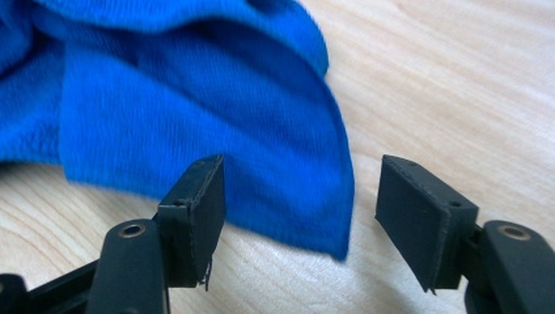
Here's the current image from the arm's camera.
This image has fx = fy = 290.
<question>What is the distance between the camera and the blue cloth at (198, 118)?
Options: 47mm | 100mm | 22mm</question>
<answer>100mm</answer>
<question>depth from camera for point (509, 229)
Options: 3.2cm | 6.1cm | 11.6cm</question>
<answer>6.1cm</answer>
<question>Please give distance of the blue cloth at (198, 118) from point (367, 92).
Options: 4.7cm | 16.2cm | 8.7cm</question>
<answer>8.7cm</answer>
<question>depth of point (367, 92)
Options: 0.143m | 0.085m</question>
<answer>0.143m</answer>
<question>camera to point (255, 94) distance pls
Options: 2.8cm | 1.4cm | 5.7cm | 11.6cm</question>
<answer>11.6cm</answer>
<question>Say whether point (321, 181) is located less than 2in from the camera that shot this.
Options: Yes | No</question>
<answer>No</answer>
